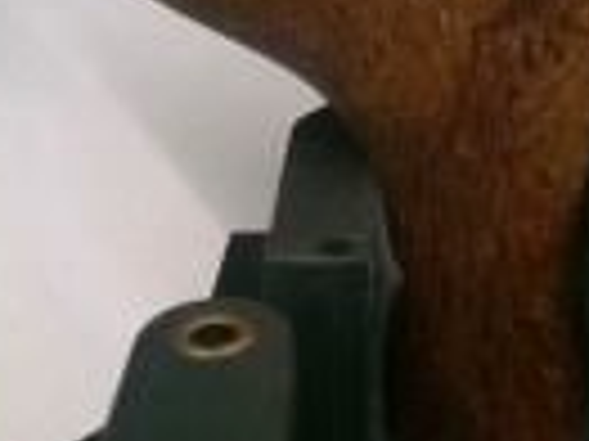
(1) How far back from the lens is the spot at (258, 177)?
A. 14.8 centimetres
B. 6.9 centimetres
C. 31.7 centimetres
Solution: C
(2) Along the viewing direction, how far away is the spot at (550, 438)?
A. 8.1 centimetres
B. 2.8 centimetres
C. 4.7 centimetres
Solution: A
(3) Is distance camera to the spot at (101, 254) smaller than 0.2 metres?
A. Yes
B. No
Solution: B
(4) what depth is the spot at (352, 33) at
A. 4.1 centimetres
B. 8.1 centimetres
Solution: B
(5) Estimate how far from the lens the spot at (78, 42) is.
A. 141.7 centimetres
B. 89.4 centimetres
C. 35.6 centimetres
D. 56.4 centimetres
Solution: C
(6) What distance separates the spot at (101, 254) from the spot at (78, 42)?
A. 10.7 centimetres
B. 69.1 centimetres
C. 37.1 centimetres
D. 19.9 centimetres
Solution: A
